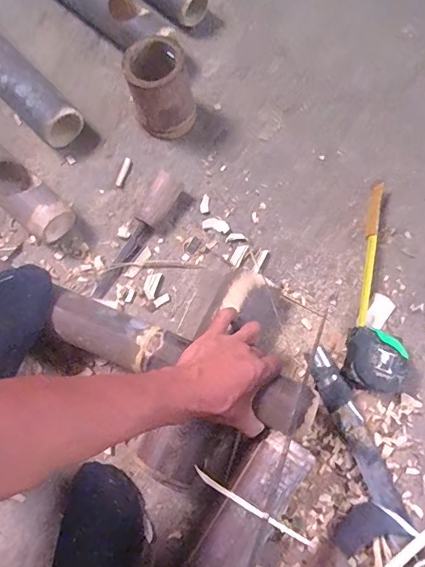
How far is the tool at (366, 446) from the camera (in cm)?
55.5
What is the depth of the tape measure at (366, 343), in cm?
60.4
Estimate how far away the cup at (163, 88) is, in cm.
63.6
